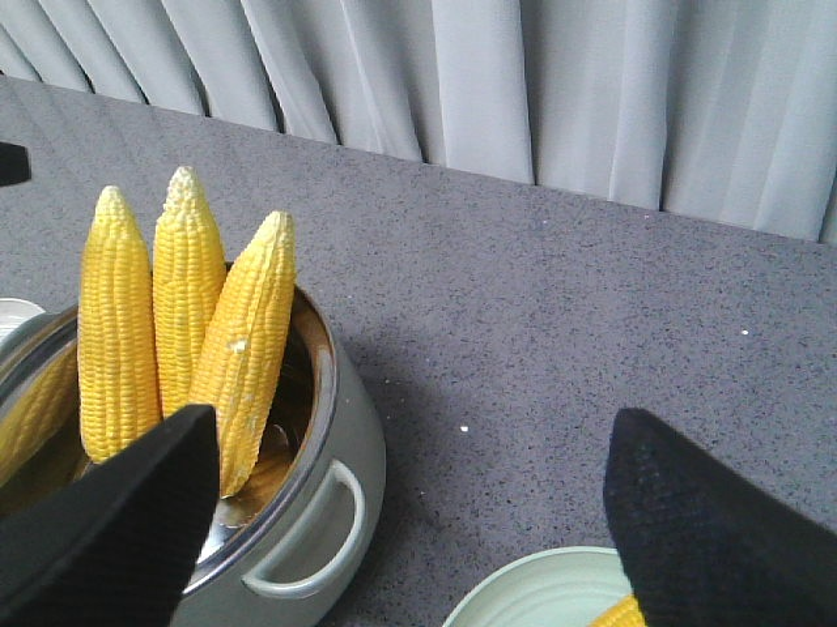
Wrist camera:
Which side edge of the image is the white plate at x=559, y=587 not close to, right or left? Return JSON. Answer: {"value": "left"}
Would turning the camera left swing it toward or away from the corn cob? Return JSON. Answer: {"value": "toward"}
